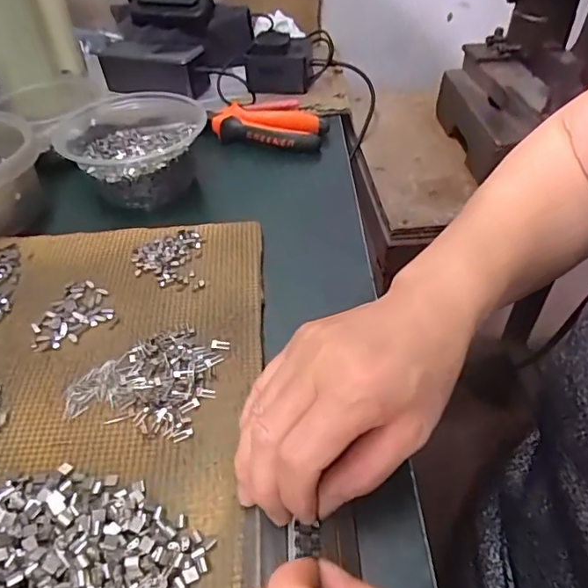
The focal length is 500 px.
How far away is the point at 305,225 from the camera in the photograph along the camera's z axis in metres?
0.559

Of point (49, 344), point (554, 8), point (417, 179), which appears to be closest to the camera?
point (49, 344)

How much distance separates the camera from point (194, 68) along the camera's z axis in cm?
58.5

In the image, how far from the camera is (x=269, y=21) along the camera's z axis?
664mm

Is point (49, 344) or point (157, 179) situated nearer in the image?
point (49, 344)

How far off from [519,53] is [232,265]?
1.103 feet

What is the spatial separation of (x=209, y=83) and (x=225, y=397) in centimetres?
44.4

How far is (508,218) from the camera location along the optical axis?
309 mm

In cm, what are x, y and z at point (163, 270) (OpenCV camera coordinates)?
(-10.1, -1.8, 38.8)

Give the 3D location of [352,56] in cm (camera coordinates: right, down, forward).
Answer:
(9.1, -36.7, 78.0)

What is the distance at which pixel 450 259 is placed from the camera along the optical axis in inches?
11.22

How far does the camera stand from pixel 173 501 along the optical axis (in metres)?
0.264

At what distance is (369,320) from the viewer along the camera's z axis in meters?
0.250

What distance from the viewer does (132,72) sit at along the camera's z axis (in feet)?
1.953

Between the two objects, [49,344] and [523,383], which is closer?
[49,344]

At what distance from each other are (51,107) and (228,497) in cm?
49.0

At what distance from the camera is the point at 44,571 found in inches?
8.92

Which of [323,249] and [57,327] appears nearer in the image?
[57,327]

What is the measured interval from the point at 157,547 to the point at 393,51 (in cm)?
79.7

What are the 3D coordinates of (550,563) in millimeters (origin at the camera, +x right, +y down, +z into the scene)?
(124, 130, 243)

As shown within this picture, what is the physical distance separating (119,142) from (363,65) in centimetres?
46.7

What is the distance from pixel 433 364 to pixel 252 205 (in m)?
0.363

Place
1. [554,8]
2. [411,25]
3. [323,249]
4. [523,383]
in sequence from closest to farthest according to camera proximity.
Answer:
1. [523,383]
2. [554,8]
3. [323,249]
4. [411,25]
